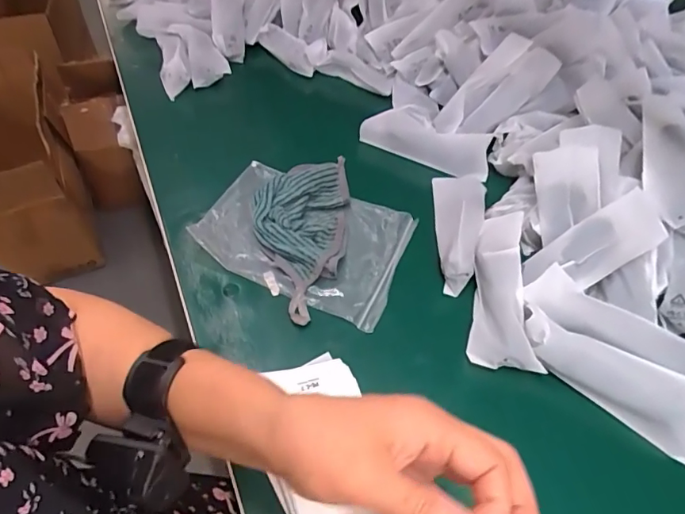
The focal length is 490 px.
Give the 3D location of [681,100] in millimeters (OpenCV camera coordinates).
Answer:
(371, -173, 560)

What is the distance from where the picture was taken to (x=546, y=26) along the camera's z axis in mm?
618

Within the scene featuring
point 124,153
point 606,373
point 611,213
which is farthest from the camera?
point 124,153

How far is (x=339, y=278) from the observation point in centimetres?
47.9

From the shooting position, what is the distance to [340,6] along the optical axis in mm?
733

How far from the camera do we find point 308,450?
231 millimetres

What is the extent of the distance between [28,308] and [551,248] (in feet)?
1.38

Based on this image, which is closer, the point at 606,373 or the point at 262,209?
the point at 606,373

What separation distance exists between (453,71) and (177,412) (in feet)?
1.81

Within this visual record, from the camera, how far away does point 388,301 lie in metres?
0.47

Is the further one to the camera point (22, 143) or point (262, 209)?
point (22, 143)

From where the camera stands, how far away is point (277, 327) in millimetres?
441

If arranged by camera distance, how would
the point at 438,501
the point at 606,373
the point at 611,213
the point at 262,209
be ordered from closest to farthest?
the point at 438,501 → the point at 606,373 → the point at 611,213 → the point at 262,209

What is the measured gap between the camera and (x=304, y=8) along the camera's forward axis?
723mm

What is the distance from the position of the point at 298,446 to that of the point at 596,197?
0.40 m

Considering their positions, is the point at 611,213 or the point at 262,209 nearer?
the point at 611,213

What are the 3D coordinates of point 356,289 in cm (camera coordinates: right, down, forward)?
(1.2, 3.2, 47.3)

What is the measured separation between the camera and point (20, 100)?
1.35 meters

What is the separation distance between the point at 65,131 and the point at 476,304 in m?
1.27

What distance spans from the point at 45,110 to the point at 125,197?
315mm

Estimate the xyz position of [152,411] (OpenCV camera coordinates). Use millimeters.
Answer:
(-117, 94, 292)

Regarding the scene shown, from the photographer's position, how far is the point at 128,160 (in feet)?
4.35

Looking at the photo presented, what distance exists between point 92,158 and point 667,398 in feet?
4.57
